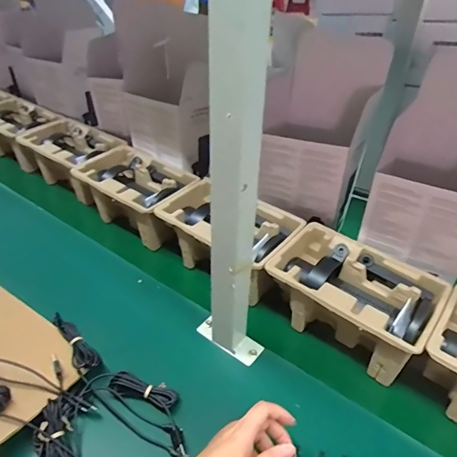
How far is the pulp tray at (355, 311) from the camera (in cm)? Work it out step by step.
Edge pixels: (266, 262), (427, 342)
Actual size ≈ 26.8 cm
Size in the image = sqrt((427 - 266)^2 + (342 - 262)^2) = 180 px
Focal length ≈ 390 px
Distance = focal length * actual size / size in the image = 390 * 26.8 / 180 = 58.1 cm
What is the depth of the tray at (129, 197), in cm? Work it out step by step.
Edge pixels: (71, 169), (198, 179)
Actual size ≈ 26.2 cm
Size in the image = sqrt((198 - 71)^2 + (179 - 169)^2) = 127 px
Distance = focal length * actual size / size in the image = 390 * 26.2 / 127 = 80.5 cm
